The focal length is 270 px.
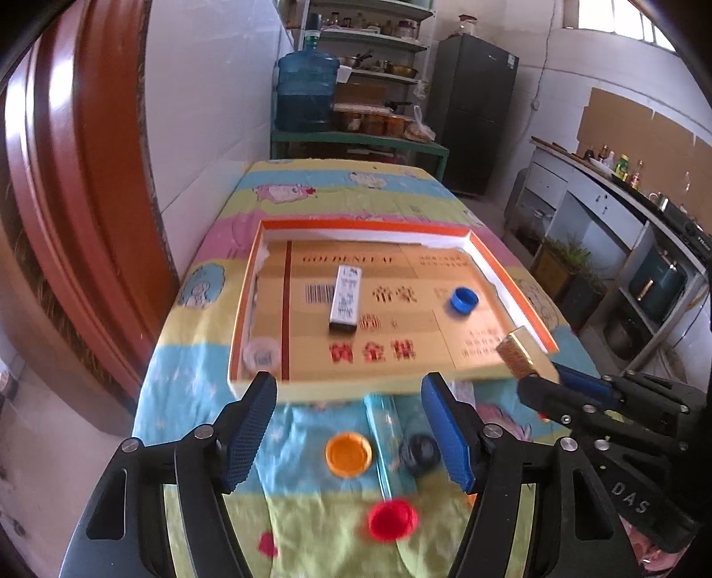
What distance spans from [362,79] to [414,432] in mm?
2516

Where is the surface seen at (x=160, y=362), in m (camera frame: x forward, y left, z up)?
(0.198, 0.169, -0.051)

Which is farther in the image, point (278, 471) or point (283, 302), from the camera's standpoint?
point (283, 302)

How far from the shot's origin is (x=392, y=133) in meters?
1.098

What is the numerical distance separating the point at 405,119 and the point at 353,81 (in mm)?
1224

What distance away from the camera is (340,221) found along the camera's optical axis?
1.116ft

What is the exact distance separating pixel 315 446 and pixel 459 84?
2.366 metres

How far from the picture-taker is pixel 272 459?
160 mm

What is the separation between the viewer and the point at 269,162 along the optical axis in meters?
0.641

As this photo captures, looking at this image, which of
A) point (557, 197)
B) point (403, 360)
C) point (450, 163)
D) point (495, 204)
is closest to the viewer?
point (403, 360)

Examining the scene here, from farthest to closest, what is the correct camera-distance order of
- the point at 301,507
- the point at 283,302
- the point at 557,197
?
1. the point at 557,197
2. the point at 283,302
3. the point at 301,507

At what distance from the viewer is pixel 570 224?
1111 mm

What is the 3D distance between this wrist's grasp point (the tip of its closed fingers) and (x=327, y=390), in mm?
60

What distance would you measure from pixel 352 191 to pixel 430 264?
0.842ft

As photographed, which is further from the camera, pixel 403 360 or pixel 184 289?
pixel 184 289

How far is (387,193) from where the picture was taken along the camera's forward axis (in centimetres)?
52.9

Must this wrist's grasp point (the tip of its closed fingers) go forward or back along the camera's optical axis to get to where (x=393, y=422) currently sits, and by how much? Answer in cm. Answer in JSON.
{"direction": "forward", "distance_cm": 5.2}

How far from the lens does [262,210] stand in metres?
0.414

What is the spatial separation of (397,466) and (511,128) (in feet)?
8.840

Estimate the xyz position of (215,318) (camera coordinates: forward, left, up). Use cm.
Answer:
(24.2, 13.1, -1.3)

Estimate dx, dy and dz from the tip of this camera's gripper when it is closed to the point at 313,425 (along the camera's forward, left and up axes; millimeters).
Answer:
(51, 27, -52)

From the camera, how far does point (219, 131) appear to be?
377 mm

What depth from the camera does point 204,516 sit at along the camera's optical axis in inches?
1.63

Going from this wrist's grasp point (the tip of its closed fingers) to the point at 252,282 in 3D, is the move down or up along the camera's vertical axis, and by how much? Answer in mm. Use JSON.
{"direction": "up", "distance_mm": 56}

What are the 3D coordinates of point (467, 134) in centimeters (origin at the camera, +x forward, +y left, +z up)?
(179.4, -96.1, 139.4)

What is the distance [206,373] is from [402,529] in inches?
7.35
